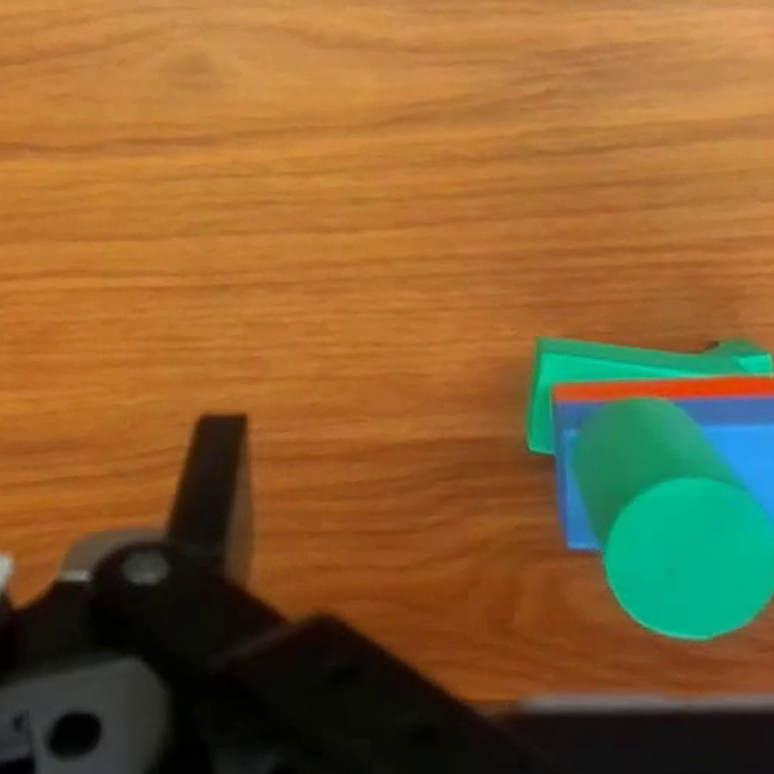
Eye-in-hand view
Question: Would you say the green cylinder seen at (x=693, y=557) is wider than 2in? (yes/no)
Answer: no

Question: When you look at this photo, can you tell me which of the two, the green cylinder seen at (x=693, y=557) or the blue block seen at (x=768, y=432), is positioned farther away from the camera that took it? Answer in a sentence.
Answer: When the green cylinder seen at (x=693, y=557) and the blue block seen at (x=768, y=432) are compared by camera distance, the farther is the blue block.

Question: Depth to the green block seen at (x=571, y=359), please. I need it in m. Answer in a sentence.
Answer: The green block seen at (x=571, y=359) has a depth from the camera of 0.31m.

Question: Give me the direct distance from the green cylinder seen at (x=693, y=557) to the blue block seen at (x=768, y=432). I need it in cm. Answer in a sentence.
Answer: A string stretched from the green cylinder seen at (x=693, y=557) to the blue block seen at (x=768, y=432) would measure 6cm.

